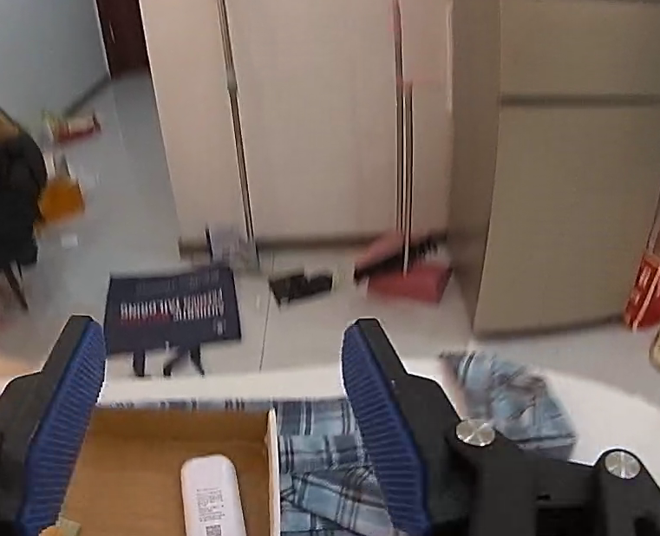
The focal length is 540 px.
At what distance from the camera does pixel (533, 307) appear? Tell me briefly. Pixel (533, 307) sits 146 centimeters from the camera.
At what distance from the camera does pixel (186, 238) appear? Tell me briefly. Pixel (186, 238) sits 186 centimeters from the camera.
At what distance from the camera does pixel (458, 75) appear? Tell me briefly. Pixel (458, 75) sits 145 centimeters from the camera.
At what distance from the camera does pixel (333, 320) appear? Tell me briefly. Pixel (333, 320) sits 160 centimeters from the camera.
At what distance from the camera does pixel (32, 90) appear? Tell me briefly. Pixel (32, 90) sits 277 centimeters from the camera.
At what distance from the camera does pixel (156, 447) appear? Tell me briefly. Pixel (156, 447) sits 38 centimeters from the camera.
